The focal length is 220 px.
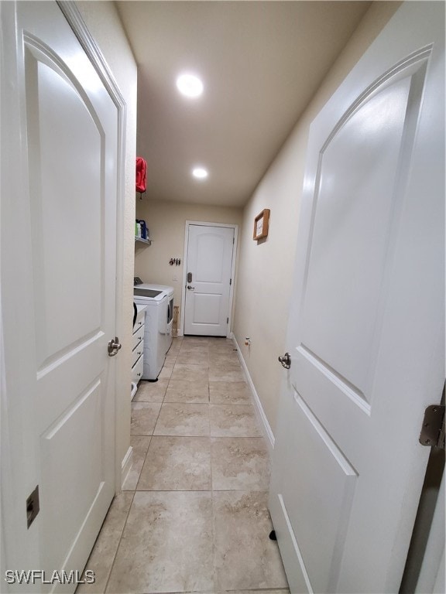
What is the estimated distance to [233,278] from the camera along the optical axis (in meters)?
4.04

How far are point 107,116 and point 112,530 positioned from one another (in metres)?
1.89

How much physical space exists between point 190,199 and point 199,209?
0.29m

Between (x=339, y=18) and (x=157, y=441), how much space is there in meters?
2.52

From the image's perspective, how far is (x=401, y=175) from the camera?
0.50 m

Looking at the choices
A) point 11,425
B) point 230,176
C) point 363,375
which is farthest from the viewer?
point 230,176

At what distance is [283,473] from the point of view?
1.02 m

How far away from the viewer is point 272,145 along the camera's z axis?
1.81 m

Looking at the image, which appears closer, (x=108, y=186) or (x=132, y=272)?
(x=108, y=186)

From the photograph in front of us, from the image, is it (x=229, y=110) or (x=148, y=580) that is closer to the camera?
(x=148, y=580)

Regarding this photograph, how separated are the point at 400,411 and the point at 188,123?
2.02m

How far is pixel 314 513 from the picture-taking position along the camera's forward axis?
750 millimetres

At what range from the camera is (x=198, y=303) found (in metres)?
4.05

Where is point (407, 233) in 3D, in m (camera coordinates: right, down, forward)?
(0.40, -0.14, 0.47)

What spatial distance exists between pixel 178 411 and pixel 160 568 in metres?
1.05

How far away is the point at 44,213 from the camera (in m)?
0.58

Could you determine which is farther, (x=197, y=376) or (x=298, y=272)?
(x=197, y=376)

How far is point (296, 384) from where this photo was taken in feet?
3.04

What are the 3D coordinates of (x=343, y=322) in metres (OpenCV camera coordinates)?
(0.37, 0.08, 0.67)

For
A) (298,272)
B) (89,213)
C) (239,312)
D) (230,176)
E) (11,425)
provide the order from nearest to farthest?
(11,425) → (89,213) → (298,272) → (230,176) → (239,312)

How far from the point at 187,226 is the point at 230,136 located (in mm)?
2168

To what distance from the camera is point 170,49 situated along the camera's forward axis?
1.06 m

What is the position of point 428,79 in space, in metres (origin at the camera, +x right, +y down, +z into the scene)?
(0.42, -0.45, 0.45)
